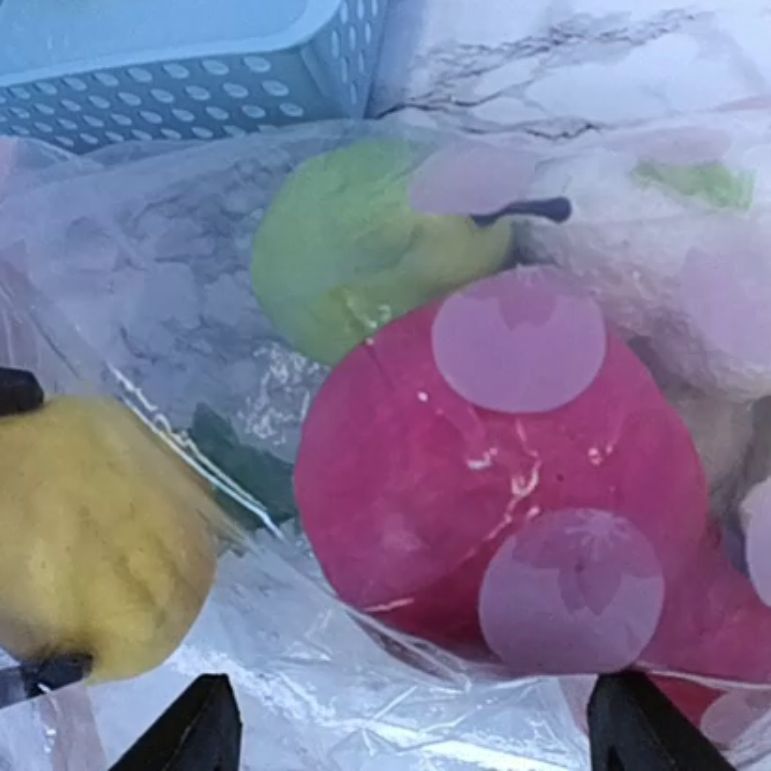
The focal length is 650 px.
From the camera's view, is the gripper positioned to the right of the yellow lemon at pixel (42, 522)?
Yes
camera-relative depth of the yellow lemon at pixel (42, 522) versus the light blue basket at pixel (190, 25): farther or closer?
Closer
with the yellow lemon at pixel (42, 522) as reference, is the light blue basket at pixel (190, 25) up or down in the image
Up
